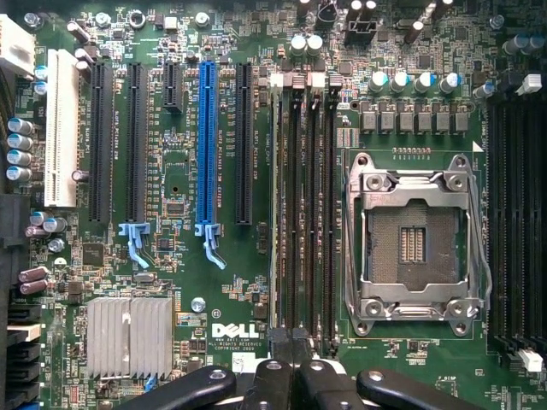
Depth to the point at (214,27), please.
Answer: Roughly 19.7 centimeters.
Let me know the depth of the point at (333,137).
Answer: Roughly 19.0 centimeters.
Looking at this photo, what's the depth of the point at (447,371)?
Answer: Roughly 19.1 centimeters.
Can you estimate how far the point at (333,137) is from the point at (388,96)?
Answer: Roughly 4.2 centimeters.
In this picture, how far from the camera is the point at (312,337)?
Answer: Roughly 18.8 centimeters.
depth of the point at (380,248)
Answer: Roughly 19.0 centimeters.
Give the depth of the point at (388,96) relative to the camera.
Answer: Roughly 19.5 centimeters.
